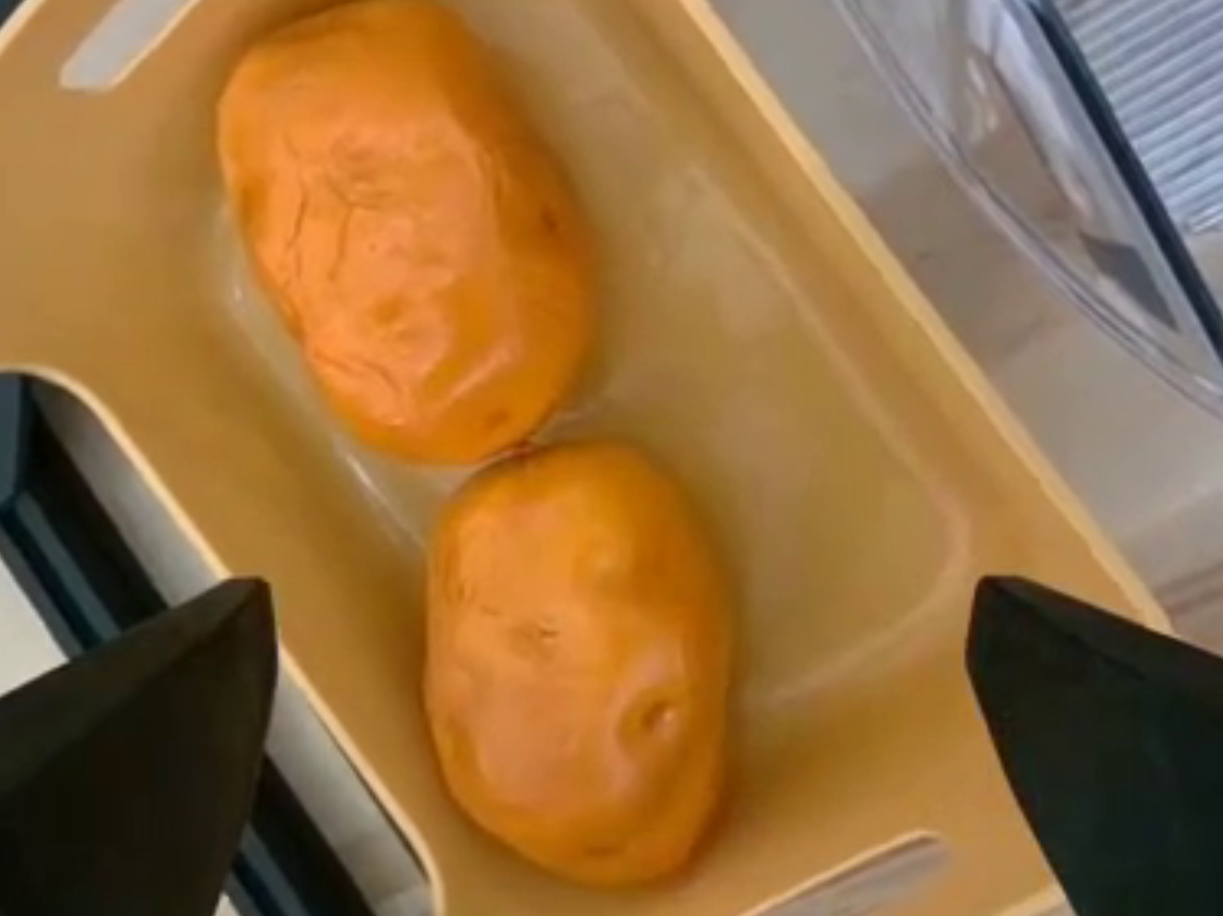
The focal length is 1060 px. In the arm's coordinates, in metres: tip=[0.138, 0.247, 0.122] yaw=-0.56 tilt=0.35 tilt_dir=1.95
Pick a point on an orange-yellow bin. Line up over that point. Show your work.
Orange-yellow bin: pixel (783, 371)
Where the gripper would land: (743, 454)
Gap right in the image ≈ 0.008 m
Gap up in the image ≈ 0.019 m
Image right, in the arm's axes = (cos(yaw), sin(yaw)) = (cos(-0.56), sin(-0.56)) = (0.847, -0.531)
Image up, in the arm's axes = (-sin(yaw), cos(yaw)) = (0.531, 0.847)
Move = gap right × image right + gap up × image up = 0.008 × (0.847, -0.531) + 0.019 × (0.531, 0.847) = (0.017, 0.012) m
Target = tip + move = (0.138, 0.247) + (0.017, 0.012) = (0.155, 0.259) m
Length of the move = √(0.017² + 0.012²) = 0.021 m
Lined up to begin with (within 0.02 m)? 0.021 ≥ 0.02, so no
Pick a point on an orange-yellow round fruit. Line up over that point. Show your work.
Orange-yellow round fruit: pixel (577, 580)
Where the gripper would land: (743, 454)
Gap right in the image ≈ -0.026 m
Gap up in the image ≈ -0.019 m
Image right, in the arm's axes = (cos(yaw), sin(yaw)) = (cos(-0.56), sin(-0.56)) = (0.847, -0.531)
Image up, in the arm's axes = (-sin(yaw), cos(yaw)) = (0.531, 0.847)
Move = gap right × image right + gap up × image up = -0.026 × (0.847, -0.531) + (-0.019) × (0.531, 0.847) = (-0.032, -0.002) m
Target = tip + move = (0.138, 0.247) + (-0.032, -0.002) = (0.106, 0.245) m
Length of the move = √((-0.032)² + (-0.002)²) = 0.032 m
Lined up to begin with (within 0.02 m)? 0.032 ≥ 0.02, so no
